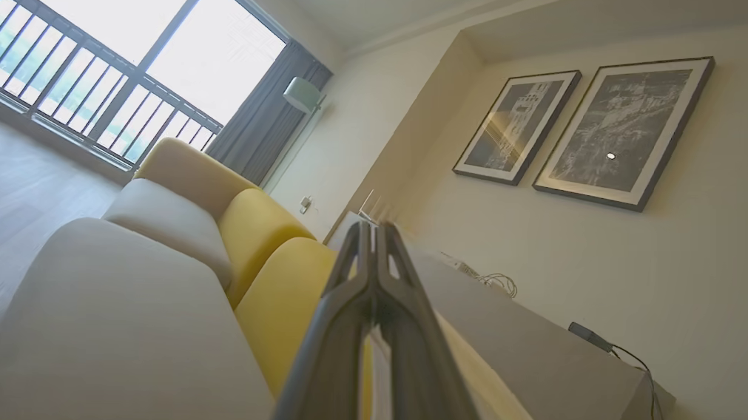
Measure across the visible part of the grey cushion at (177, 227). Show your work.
Real size ≈ 61.1 cm
Edge pixels: (119, 194), (228, 256)
Apparent size = √((228 - 119)² + (256 - 194)²) = 125 px
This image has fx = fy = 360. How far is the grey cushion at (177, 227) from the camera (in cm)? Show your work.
Depth = focal length · real size / apparent size = 360 · 61.1 / 125 = 176.0 cm
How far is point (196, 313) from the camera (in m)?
1.008
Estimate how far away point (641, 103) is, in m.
1.272
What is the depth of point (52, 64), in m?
2.679
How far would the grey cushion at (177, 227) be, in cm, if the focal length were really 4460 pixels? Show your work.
Depth = focal length · real size / apparent size = 4460 · 61.1 / 125 = 2180.0 cm
